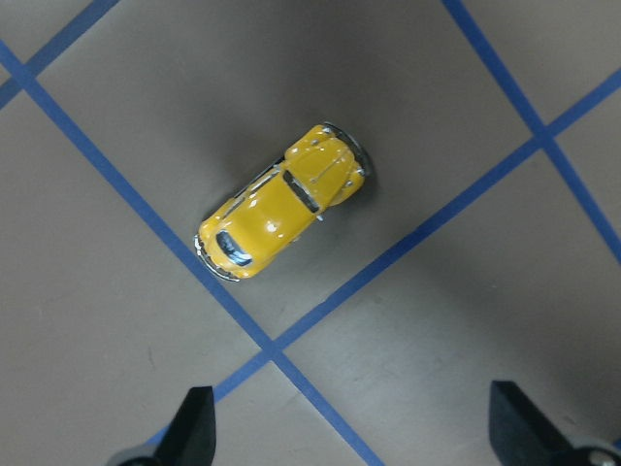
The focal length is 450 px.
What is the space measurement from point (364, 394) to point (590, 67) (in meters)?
0.28

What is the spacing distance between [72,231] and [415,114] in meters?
0.24

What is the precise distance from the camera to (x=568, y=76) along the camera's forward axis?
0.30 metres

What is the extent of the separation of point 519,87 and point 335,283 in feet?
0.59

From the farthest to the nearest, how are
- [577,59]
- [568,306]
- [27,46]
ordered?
[568,306] → [577,59] → [27,46]

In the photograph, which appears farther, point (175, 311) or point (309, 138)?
point (175, 311)

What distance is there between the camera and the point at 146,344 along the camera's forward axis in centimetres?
31.9

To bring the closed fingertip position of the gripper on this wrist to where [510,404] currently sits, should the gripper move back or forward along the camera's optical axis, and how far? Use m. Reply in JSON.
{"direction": "back", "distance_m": 0.031}

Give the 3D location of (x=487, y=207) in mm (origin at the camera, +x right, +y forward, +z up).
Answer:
(121, 311, 19)

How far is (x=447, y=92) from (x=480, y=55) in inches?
1.21

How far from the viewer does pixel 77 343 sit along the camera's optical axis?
0.32 m

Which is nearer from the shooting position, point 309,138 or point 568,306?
point 309,138

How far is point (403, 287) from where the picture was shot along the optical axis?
12.61 inches

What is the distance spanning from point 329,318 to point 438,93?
0.17 metres

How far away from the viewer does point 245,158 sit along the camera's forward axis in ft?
0.98

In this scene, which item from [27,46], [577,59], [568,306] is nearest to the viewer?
[27,46]

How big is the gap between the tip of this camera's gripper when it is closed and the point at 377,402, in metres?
0.19

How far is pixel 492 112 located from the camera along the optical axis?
0.30 m

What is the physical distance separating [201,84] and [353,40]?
10.1 cm

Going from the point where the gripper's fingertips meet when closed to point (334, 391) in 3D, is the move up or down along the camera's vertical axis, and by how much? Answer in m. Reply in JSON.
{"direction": "down", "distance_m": 0.059}

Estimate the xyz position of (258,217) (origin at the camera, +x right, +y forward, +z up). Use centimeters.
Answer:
(-3.2, 26.6, 1.0)

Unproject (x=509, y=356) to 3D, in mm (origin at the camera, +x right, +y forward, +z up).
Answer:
(147, 335, -91)

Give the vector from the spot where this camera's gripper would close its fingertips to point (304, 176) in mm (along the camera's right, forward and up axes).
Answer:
(-18, 110, 93)

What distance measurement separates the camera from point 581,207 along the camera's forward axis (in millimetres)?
315

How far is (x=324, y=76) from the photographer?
289 mm

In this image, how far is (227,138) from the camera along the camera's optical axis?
0.964 feet

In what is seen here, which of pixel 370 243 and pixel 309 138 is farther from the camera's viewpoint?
pixel 370 243
